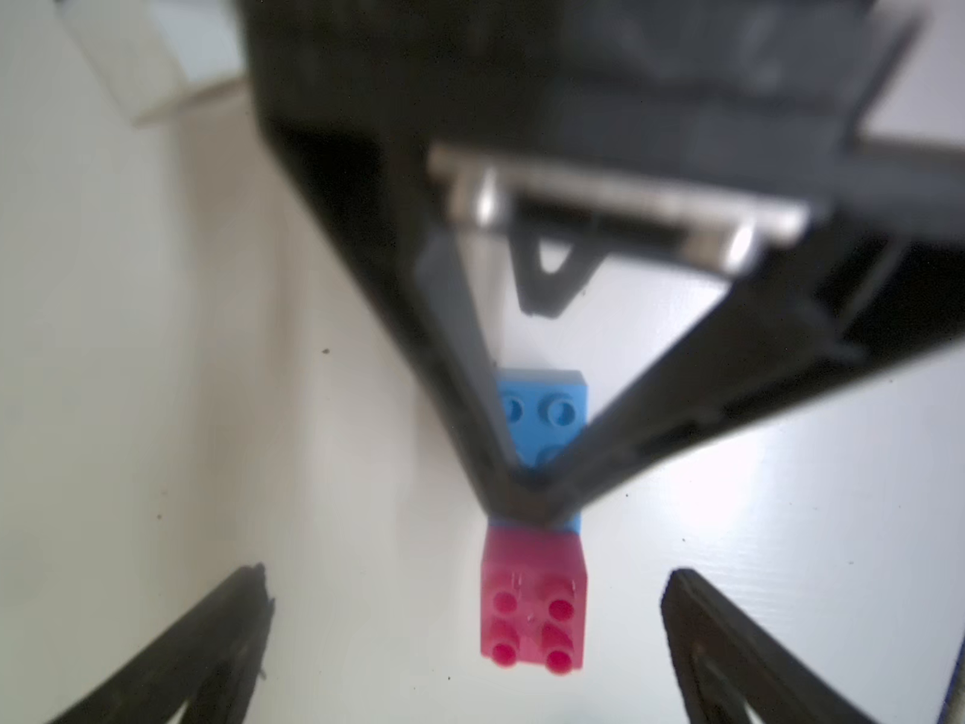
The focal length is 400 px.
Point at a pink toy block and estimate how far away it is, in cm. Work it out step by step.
Pixel: (534, 577)
Opposite edges: (481, 597), (585, 602)
Apparent size = √((585 - 481)² + (602 - 597)²) = 104 px
Actual size ≈ 2.9 cm
Depth = focal length · actual size / apparent size = 400 · 2.9 / 104 = 11.2 cm
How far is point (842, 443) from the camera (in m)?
0.181
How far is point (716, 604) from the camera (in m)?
0.079
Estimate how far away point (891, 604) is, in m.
0.193
